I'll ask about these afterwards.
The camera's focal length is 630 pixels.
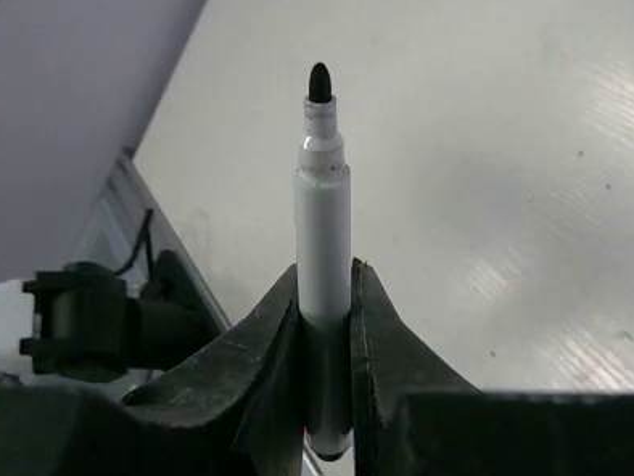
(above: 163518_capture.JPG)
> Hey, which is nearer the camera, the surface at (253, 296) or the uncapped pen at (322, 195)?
uncapped pen at (322, 195)
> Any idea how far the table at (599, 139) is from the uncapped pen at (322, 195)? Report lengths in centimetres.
29.4
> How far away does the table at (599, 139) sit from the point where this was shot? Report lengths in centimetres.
34.1
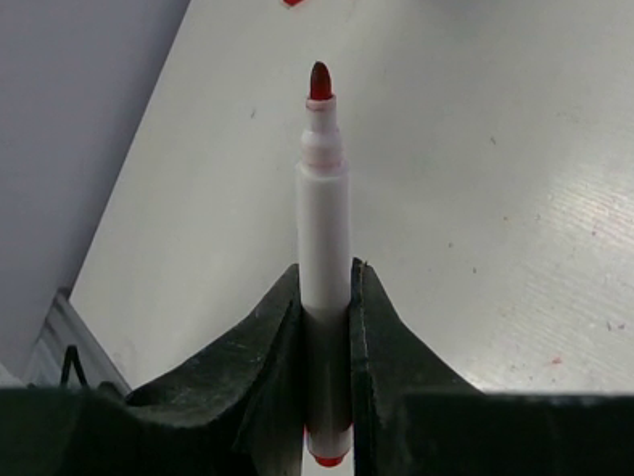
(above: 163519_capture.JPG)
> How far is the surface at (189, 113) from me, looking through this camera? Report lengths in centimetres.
70.8
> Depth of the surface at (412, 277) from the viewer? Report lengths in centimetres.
44.2
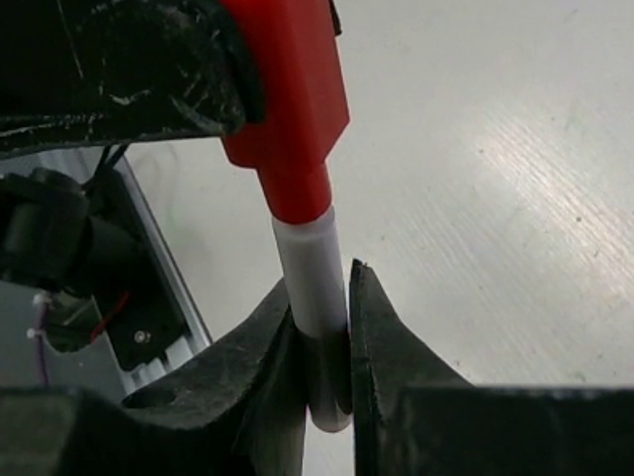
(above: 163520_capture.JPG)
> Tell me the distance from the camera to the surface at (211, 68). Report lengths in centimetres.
6.3
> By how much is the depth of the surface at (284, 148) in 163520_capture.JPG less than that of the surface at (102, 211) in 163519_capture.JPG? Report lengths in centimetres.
75.0
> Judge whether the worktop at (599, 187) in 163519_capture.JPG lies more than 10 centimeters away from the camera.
Yep.
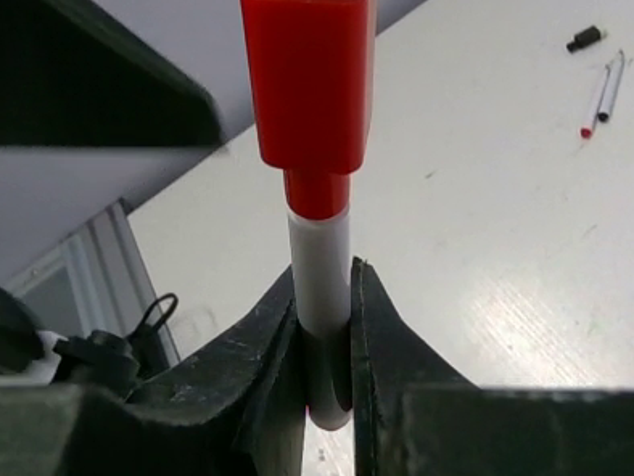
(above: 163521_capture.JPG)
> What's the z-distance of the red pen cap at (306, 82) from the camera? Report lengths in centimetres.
7.1
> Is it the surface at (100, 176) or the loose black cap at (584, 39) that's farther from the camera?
surface at (100, 176)
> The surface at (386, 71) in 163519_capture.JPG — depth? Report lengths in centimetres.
50.0
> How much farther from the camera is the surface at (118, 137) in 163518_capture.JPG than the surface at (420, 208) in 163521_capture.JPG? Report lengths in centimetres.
16.8
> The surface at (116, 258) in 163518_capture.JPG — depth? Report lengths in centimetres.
75.6
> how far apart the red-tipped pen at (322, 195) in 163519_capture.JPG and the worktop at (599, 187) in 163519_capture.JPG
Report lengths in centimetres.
30.4
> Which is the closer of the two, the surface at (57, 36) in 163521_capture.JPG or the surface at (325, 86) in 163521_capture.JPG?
surface at (325, 86) in 163521_capture.JPG
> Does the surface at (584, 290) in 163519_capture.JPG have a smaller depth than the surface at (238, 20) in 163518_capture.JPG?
Yep.
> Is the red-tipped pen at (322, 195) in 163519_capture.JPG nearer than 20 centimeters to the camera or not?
Yep.
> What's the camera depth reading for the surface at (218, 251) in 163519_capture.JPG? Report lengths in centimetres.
61.4
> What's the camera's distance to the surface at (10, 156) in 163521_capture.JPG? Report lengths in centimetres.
69.8
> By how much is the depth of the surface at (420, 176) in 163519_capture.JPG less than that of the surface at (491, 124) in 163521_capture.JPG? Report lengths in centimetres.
17.3
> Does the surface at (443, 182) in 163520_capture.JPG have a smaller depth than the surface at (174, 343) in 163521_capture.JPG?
Yep.
